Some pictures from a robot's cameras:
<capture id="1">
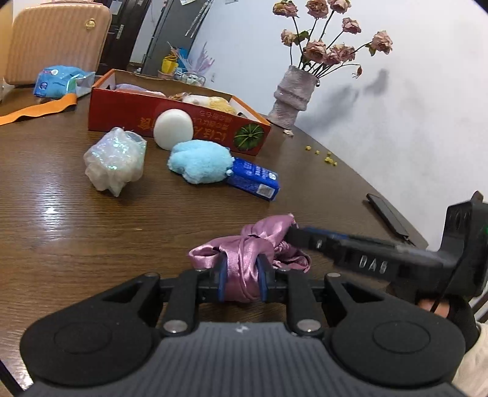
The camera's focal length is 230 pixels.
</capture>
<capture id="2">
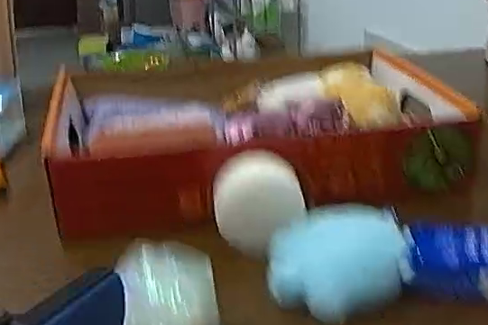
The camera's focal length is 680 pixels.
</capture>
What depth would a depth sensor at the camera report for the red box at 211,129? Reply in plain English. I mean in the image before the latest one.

37.9cm.

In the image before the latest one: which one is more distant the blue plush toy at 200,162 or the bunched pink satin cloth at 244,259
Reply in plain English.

The blue plush toy.

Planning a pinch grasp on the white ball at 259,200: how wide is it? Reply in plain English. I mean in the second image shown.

It's about 6.5cm across.

